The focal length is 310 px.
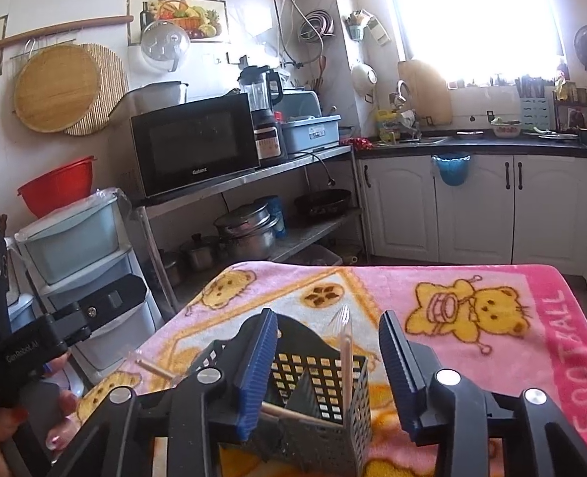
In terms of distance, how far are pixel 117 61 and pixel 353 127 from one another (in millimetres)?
1317

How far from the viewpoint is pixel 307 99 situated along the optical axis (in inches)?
62.48

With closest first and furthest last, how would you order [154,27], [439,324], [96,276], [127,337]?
1. [439,324]
2. [96,276]
3. [127,337]
4. [154,27]

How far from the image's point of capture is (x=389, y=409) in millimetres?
307

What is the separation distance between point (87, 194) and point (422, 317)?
0.940m

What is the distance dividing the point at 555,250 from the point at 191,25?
210.2 centimetres

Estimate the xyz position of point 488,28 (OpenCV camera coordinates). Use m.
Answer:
(1.199, -1.378, 1.305)

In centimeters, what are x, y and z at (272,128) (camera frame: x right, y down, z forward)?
(-9.3, -44.4, 118.4)

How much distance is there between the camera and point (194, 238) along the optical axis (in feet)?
4.093

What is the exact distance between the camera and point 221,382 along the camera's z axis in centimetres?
7.6

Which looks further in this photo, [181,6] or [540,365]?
[181,6]

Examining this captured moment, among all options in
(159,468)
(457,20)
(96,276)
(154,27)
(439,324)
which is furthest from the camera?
(457,20)

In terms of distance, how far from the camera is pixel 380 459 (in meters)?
0.247

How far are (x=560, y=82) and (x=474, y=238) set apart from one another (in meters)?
1.099

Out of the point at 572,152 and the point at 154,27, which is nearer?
the point at 572,152

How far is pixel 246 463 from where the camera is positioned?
275 mm

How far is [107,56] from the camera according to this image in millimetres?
911

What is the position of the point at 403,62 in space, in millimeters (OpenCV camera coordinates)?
(699, -1189, 1697)

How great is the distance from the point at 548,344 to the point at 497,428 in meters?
0.402

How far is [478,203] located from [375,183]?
569mm

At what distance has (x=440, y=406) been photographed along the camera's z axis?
61 millimetres

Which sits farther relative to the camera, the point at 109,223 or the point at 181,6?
the point at 181,6

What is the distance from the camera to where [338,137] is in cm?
157.7
